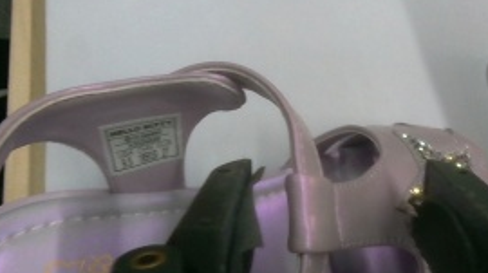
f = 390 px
Tell me how wide the small white label is. Use inches. -> 0.7
Quick one: depth of the small white label? Use inches. -> 3.9
